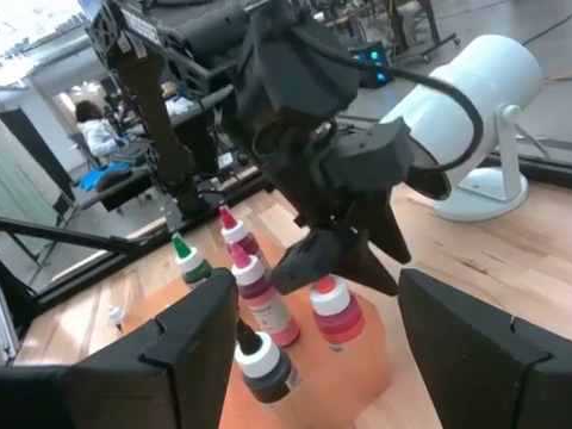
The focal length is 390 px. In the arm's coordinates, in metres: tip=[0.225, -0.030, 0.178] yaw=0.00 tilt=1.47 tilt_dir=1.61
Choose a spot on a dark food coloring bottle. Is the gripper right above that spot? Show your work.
Dark food coloring bottle: pixel (272, 377)
Going straight down, the gripper lands: below the image
Offset right in the image ≈ -0.066 m
Offset up in the image ≈ 0.087 m
Image right, in the arm's axes = (cos(yaw), sin(yaw)) = (cos(0.00), sin(0.00)) = (1.000, 0.000)
Image up, in the arm's axes = (-sin(yaw), cos(yaw)) = (0.000, 1.000)
Move = offset right * image right + offset up * image up = -0.066 * (1.000, 0.000) + 0.087 * (0.000, 1.000) = (-0.066, 0.087) m
Goal = tip + move = (0.225, -0.030) + (-0.066, 0.087) = (0.159, 0.057) m
Distance to move = sqrt((-0.066)^2 + 0.087^2) = 0.109 m
Lined up (within 0.02 m)? 0.109 >= 0.02, so no
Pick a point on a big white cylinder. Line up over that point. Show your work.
Big white cylinder: pixel (493, 70)
Going straight down, the gripper lands: below the image
Offset right in the image ≈ 0.189 m
Offset up in the image ≈ 0.307 m
Image right, in the arm's axes = (cos(yaw), sin(yaw)) = (cos(0.00), sin(0.00)) = (1.000, 0.000)
Image up, in the arm's axes = (-sin(yaw), cos(yaw)) = (0.000, 1.000)
Move = offset right * image right + offset up * image up = 0.189 * (1.000, 0.000) + 0.307 * (0.000, 1.000) = (0.189, 0.307) m
Goal = tip + move = (0.225, -0.030) + (0.189, 0.307) = (0.414, 0.277) m
Distance to move = sqrt(0.189^2 + 0.307^2) = 0.361 m
Lined up before the move (within 0.02 m)? 0.361 >= 0.02, so no
